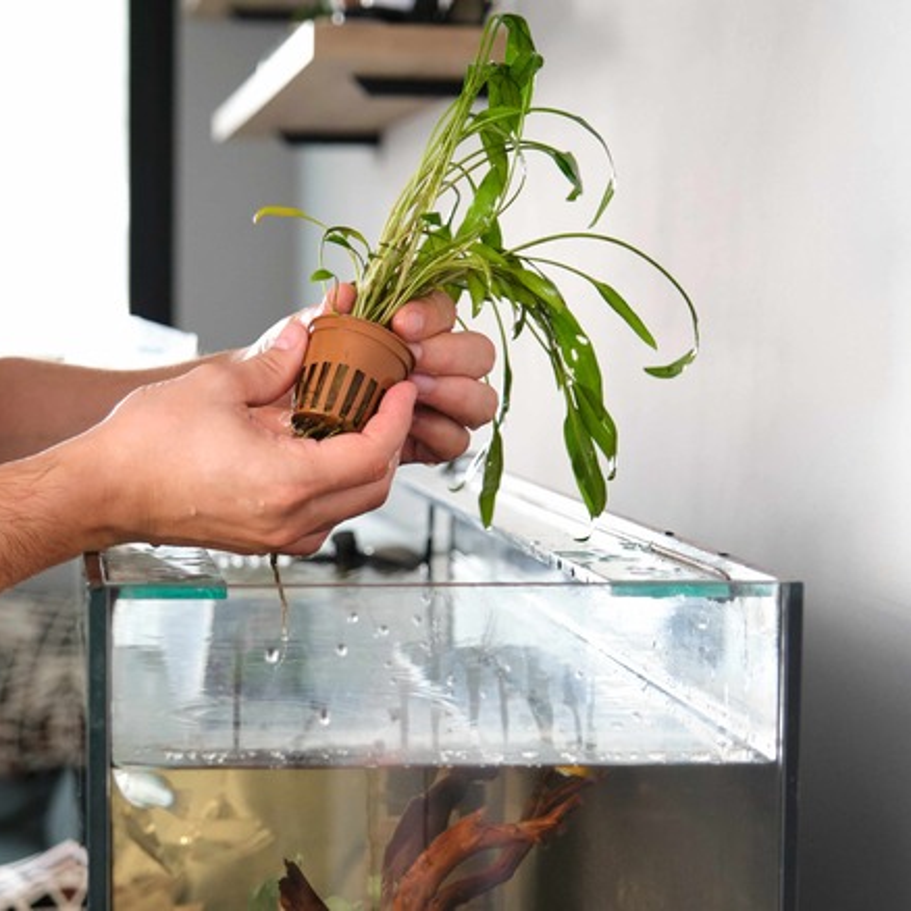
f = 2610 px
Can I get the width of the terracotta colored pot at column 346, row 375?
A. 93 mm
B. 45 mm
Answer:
B
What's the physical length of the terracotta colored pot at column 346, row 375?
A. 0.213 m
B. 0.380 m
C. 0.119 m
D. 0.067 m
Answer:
D
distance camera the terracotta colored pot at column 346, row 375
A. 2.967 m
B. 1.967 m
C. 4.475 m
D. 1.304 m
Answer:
D
